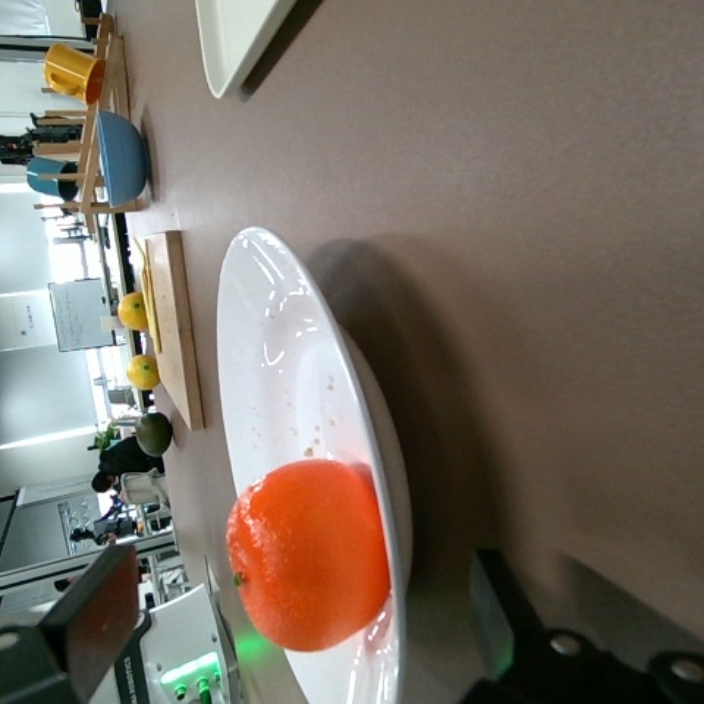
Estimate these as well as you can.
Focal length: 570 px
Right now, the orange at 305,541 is 4.0 cm from the gripper tips.
